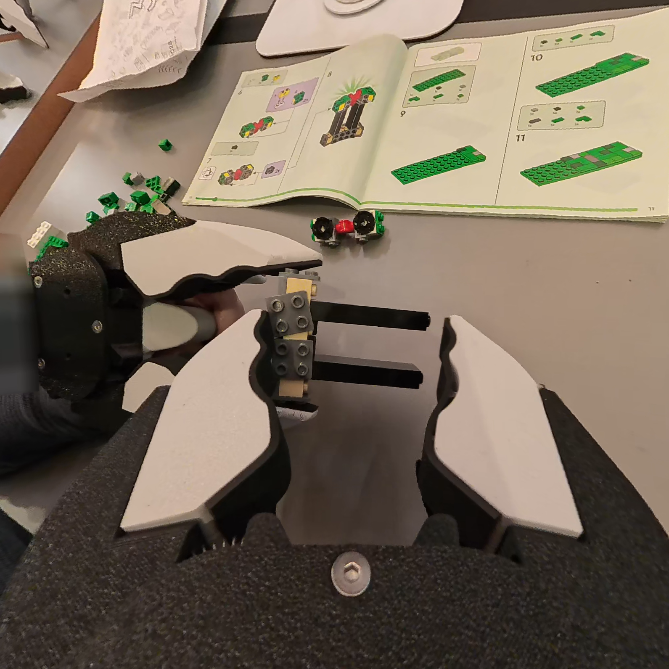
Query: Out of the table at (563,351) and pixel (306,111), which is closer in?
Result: table at (563,351)
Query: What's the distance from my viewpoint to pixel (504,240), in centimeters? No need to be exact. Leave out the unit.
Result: 22
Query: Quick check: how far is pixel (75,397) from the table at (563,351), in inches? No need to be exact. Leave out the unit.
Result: 10
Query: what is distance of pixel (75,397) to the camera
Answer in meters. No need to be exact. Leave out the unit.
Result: 0.17
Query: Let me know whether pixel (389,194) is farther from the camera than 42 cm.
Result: No.
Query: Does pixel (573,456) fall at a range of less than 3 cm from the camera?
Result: No.
